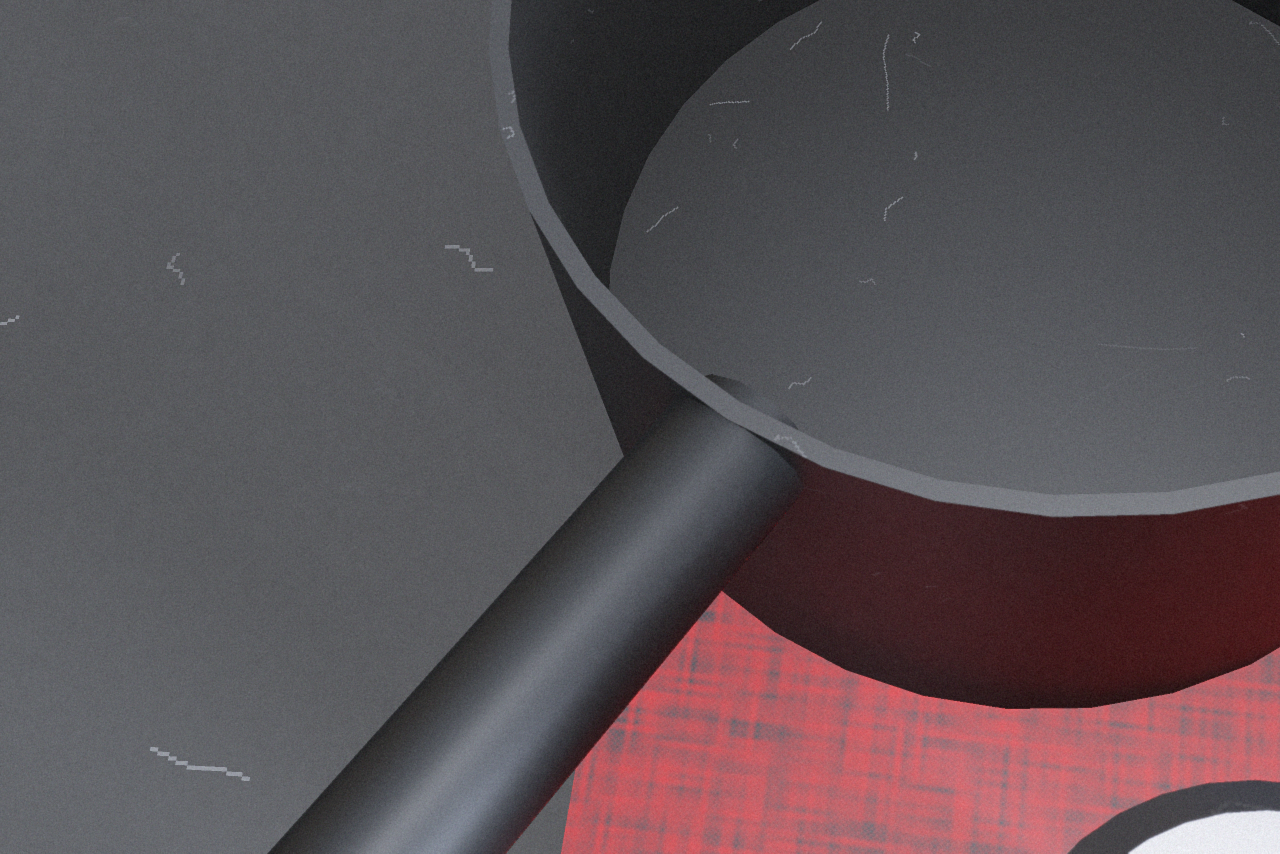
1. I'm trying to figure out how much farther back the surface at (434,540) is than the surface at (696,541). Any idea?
11.0cm
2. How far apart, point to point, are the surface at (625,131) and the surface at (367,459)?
8.1cm
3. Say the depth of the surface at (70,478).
35.7cm
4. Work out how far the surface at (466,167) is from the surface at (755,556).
12.8cm
